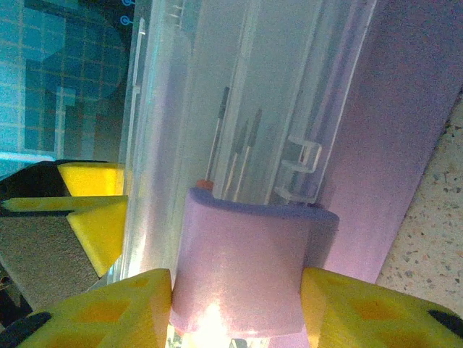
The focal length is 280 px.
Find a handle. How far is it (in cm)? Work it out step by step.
Location: (242, 247)
Opposite edges: (178, 257), (301, 277)
Span in pixels = √((301 - 178)² + (277 - 257)²) = 125 px
Physical span ≈ 3.9 cm
Depth = focal length × physical span / span in pixels = 280 × 3.9 / 125 = 8.7 cm
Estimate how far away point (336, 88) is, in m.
0.090
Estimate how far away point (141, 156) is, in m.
0.095
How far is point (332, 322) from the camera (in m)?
0.066
